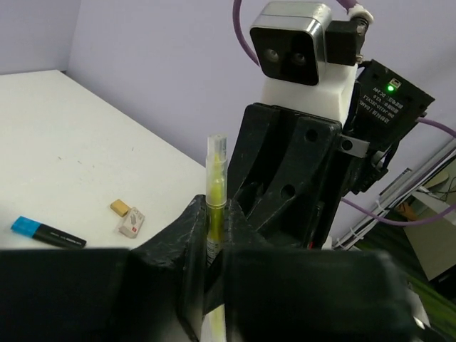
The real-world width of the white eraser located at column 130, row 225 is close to 4 cm.
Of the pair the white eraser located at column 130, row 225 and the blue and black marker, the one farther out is the white eraser.
